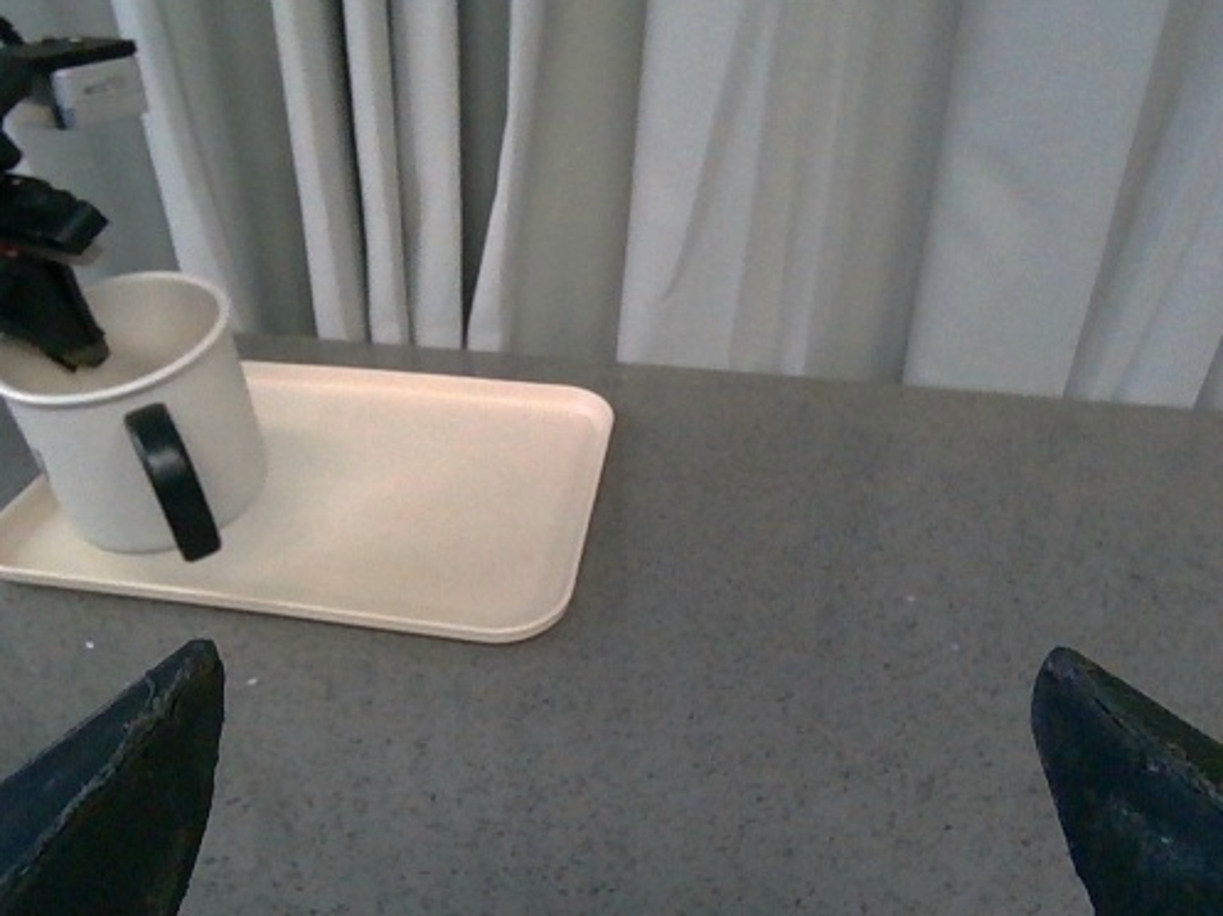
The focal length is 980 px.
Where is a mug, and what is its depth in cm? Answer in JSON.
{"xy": [146, 444], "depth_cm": 41.6}
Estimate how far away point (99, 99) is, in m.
0.40
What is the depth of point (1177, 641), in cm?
44.7
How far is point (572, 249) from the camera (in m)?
0.66
